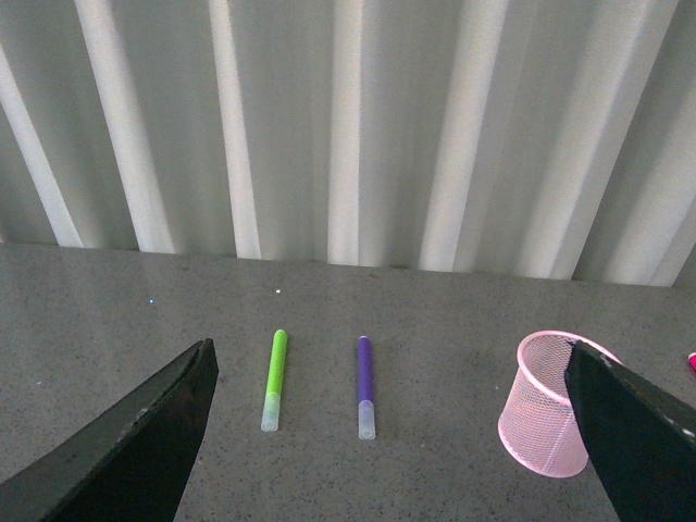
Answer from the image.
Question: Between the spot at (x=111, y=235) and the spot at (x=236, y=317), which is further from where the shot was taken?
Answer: The spot at (x=111, y=235).

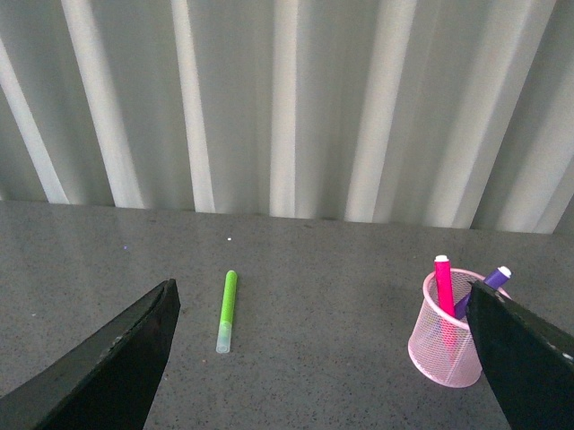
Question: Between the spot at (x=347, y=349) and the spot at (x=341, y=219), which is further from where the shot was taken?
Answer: The spot at (x=341, y=219).

